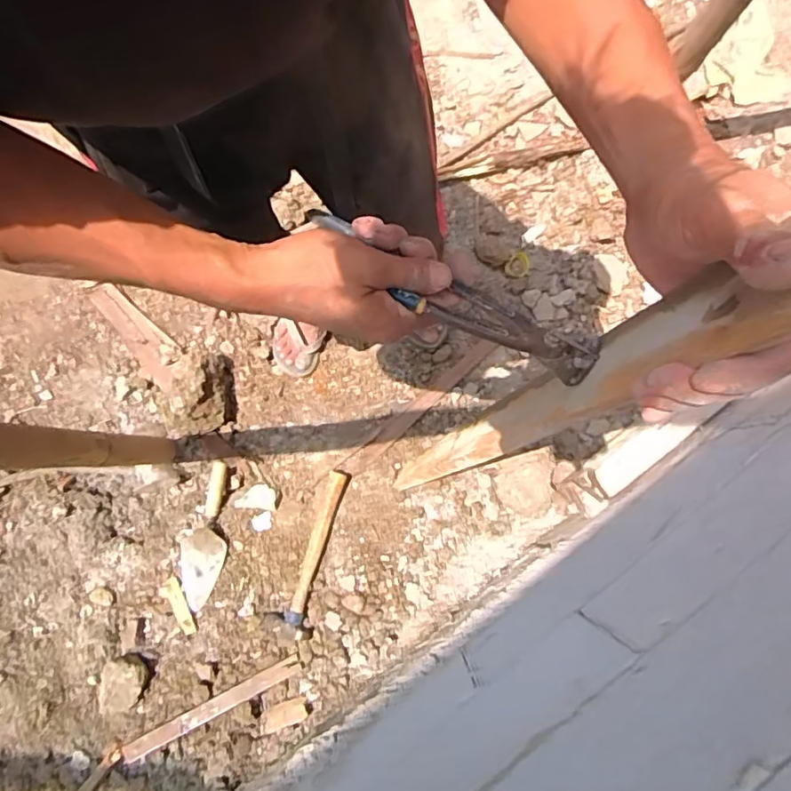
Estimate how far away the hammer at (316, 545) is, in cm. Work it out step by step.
Edge pixels: (329, 473), (284, 644)
Actual size across the line of sight ≈ 35.2 cm
Apparent size = √((329 - 284)² + (644 - 473)²) = 177 px
Focal length ≈ 570 px
Distance from the camera = focal length · actual size / apparent size = 570 · 35.2 / 177 = 113.4 cm
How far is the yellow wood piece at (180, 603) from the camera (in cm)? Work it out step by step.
Edge pixels: (166, 581), (194, 633)
Actual size across the line of sight ≈ 12.5 cm
Apparent size = √((194 - 166)² + (633 - 581)²) = 59 px
Distance from the camera = focal length · actual size / apparent size = 570 · 12.5 / 59 = 120.8 cm
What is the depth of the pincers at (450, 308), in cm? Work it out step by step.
Edge pixels: (307, 218), (598, 353)
Actual size across the line of sight ≈ 21.3 cm
Apparent size = √((598 - 307)² + (353 - 218)²) = 321 px
Distance from the camera = focal length · actual size / apparent size = 570 · 21.3 / 321 = 37.8 cm
